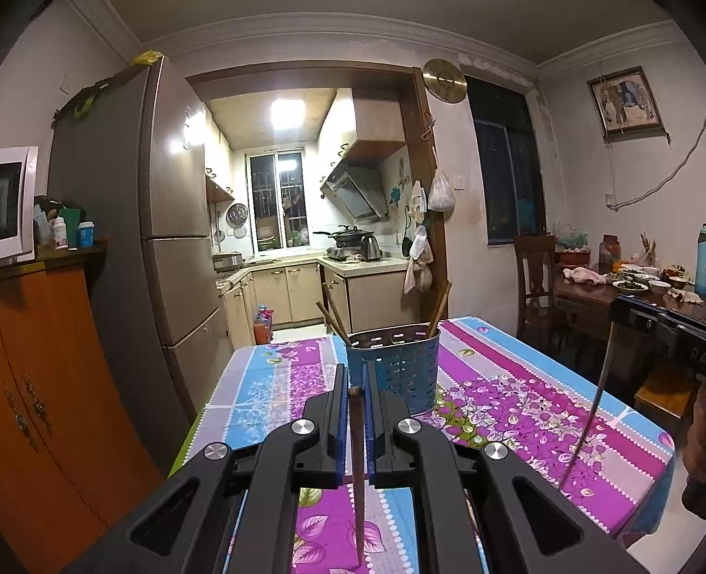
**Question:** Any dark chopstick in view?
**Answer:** Yes

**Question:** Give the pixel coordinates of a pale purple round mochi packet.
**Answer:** Can't see any pale purple round mochi packet

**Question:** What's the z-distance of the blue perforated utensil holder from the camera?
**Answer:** 0.42 metres

